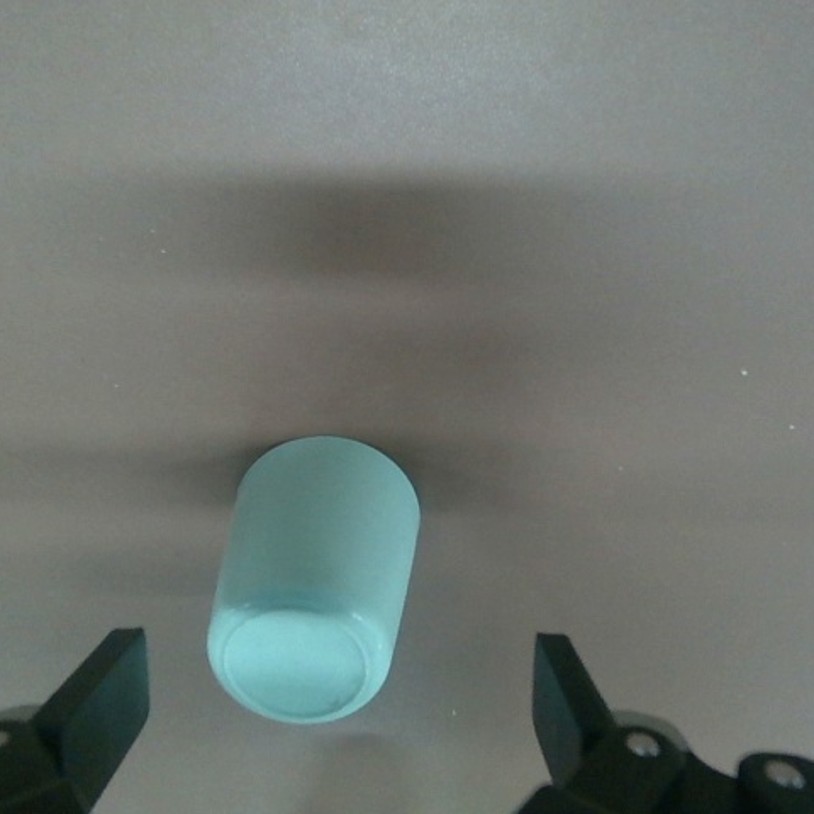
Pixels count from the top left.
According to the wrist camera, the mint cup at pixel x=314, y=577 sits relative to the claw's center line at 0.008 metres up.
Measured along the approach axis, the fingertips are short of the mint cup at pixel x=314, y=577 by 0.027 metres.
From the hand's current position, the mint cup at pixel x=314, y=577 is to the left.
